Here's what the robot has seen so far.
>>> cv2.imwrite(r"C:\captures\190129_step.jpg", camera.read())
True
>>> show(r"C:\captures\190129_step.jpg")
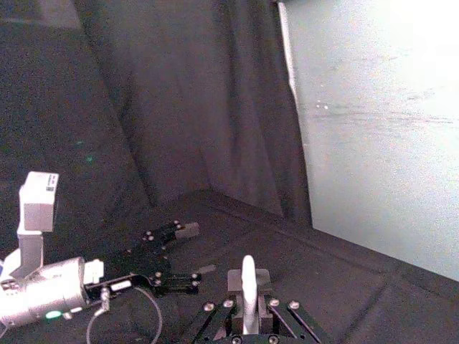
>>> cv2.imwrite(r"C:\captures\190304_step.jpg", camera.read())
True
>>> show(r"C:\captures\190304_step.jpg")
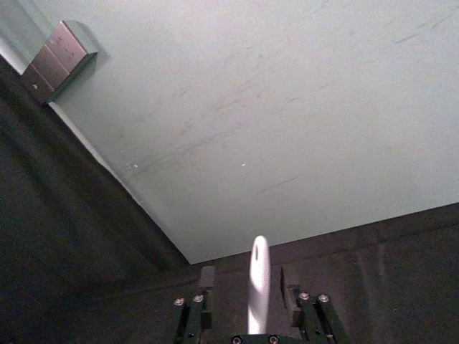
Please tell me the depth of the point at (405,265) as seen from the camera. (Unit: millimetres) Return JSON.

{"result_mm": 300}

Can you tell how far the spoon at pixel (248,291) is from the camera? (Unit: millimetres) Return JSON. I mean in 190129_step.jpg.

{"result_mm": 139}

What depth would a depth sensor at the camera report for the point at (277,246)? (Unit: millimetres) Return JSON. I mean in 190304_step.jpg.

{"result_mm": 448}

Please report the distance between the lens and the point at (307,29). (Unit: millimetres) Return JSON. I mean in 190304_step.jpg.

{"result_mm": 555}

